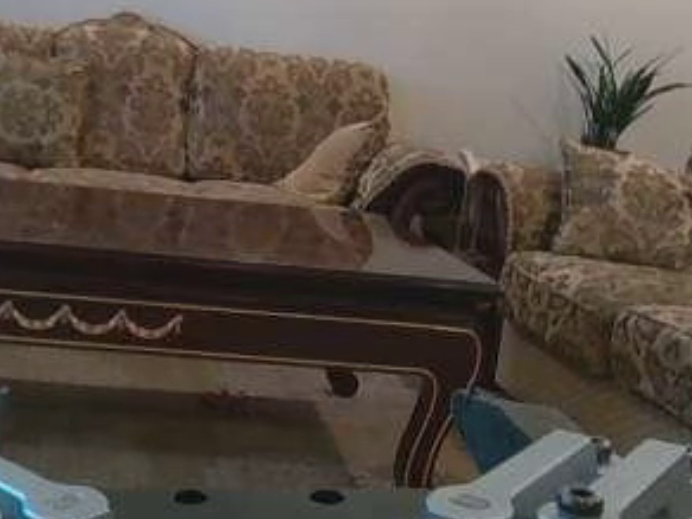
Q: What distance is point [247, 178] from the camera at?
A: 349.3 cm
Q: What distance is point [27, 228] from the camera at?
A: 179.0 cm
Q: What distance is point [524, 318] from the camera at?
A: 259.5 cm
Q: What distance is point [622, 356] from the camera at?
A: 215.6 cm
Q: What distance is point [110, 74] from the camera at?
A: 336.4 cm
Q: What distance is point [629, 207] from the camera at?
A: 270.5 cm
